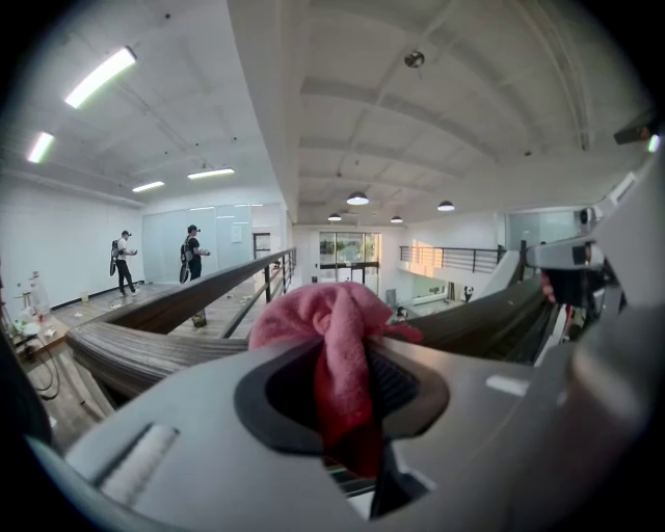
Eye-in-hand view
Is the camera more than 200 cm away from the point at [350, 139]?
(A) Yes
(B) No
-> (A)
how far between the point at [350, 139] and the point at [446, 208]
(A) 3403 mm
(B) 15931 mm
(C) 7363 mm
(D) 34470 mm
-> (A)
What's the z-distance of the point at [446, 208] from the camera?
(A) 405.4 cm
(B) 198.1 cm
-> (A)
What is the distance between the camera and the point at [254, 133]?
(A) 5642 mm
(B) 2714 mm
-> (B)
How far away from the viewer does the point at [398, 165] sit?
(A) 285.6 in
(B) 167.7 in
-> (B)
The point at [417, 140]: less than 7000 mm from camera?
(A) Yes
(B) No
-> (A)
